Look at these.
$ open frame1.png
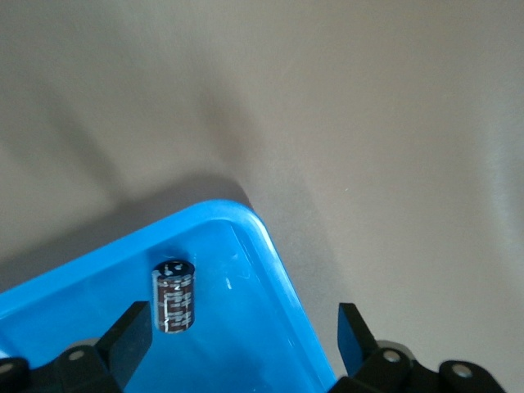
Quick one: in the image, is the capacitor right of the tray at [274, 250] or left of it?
left
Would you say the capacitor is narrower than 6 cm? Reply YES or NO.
YES
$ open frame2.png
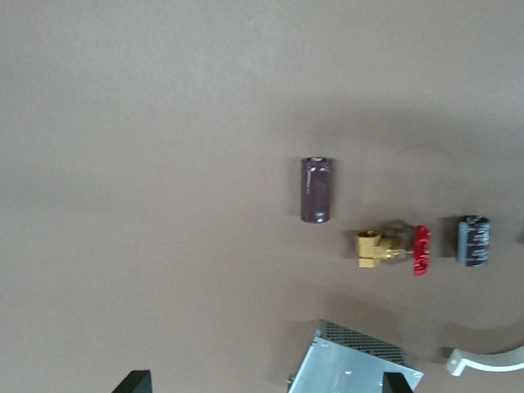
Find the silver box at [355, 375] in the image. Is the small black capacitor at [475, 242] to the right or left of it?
right
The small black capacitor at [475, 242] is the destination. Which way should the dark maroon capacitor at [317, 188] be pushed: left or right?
right
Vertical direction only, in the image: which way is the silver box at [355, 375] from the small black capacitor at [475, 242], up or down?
down
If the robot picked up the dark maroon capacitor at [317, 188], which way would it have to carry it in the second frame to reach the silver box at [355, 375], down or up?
down
